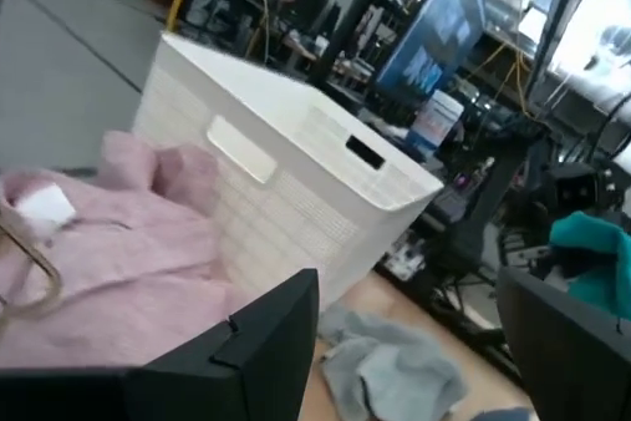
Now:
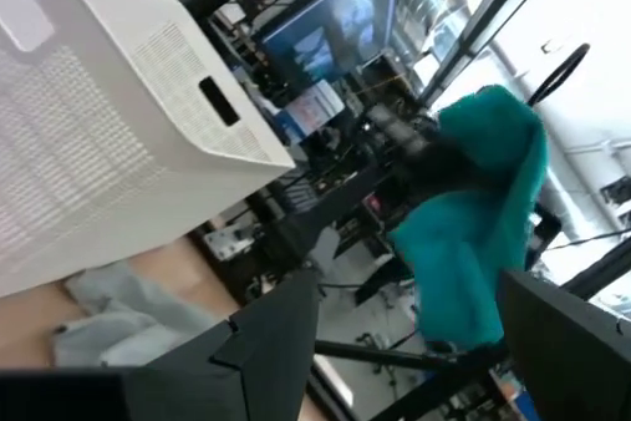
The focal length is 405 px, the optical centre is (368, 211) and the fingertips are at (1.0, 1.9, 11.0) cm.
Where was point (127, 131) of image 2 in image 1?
[338, 214]
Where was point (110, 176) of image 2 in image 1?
[334, 247]
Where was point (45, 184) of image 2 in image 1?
[299, 264]
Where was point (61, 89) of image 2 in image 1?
[290, 199]
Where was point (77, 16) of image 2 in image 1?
[286, 149]
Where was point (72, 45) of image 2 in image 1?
[287, 168]
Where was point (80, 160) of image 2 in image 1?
[314, 242]
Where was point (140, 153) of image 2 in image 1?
[348, 227]
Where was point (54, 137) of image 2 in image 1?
[295, 231]
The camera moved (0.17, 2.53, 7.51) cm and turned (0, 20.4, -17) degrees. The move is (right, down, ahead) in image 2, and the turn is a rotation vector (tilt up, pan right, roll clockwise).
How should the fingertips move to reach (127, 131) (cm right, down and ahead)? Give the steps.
Same point in image 1: (338, 214)
Lens distortion: small
Corrected for the turn = (338, 214) rotated by (0, -20.4, 17) degrees = (185, 182)
Shift in x = 185 - 127 = 58 px
Pixels from centre = 185 - 368 = -183 px
Depth = (focal length * move right - pixels from centre * move ahead) / shift = (405 * 0.17 - (-183) * 7.51) / 58 = (68.85 - (-1374.33)) / 58 = 1443.18 / 58 = 24.9 cm
Right of the camera = (x - centre x) * depth / focal length = (127 - 368) * 24.9 / 405 = -14.8 cm
Down from the camera = (y - centre y) * depth / focal length = (131 - 211) * 24.9 / 405 = -4.9 cm
Offset = (right, down, depth) - fingertips = (-14.8, -4.9, 24.9) - (1.0, 1.9, 11.0) = (-15.8, -6.8, 13.9) cm
Between the fingers? no
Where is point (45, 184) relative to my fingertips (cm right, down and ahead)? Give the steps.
Same point in image 1: (299, 264)
Lens distortion: small
Corrected for the turn = (299, 264) rotated by (0, -20.4, 17) degrees = (120, 222)
Shift in x = 120 - 45 = 75 px
Pixels from centre = 120 - 368 = -248 px
Depth = (focal length * move right - pixels from centre * move ahead) / shift = (405 * 0.17 - (-248) * 7.51) / 75 = (68.85 - (-1862.48)) / 75 = 1931.33 / 75 = 25.8 cm
Right of the camera ≈ -20.9 cm
Down from the camera ≈ -1.7 cm
Offset = (right, down, depth) - fingertips = (-20.9, -1.7, 25.8) - (1.0, 1.9, 11.0) = (-21.9, -3.6, 14.8) cm
Between the fingers? no
